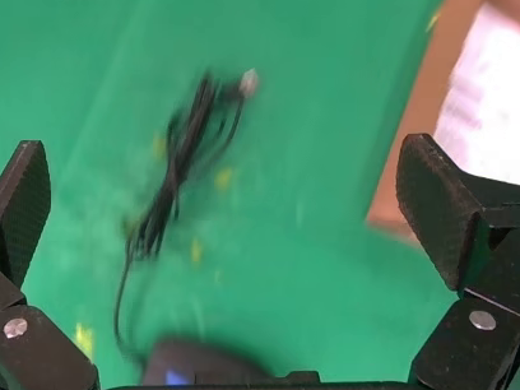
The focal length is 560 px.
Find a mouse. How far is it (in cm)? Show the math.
Pixel: (204, 363)
Opposite edges: (145, 361), (250, 359)
Apparent size = √((250 − 145)² + (361 − 359)²) = 105 px
True size ≈ 8.1 cm
Depth = focal length × true size / apparent size = 560 × 8.1 / 105 = 43.2 cm
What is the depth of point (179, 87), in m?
0.408
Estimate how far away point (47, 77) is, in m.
0.377
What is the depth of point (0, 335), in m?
0.080
